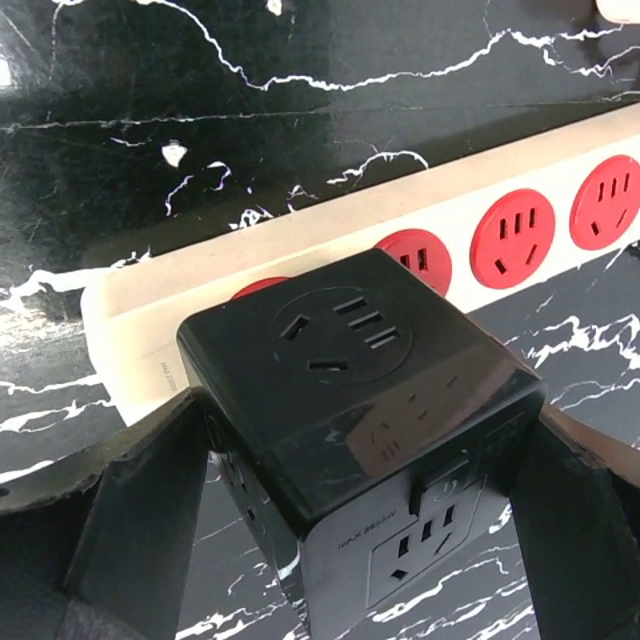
[INFO] the beige power strip seen at (516, 220) offset from gripper (L/R) (cm; use signs: + is right): +5.6
[INFO] tool tip to the black cube plug seen at (356, 360) (cm): 4.3
[INFO] measured depth of the beige power strip seen at (516, 220) (cm): 18.0
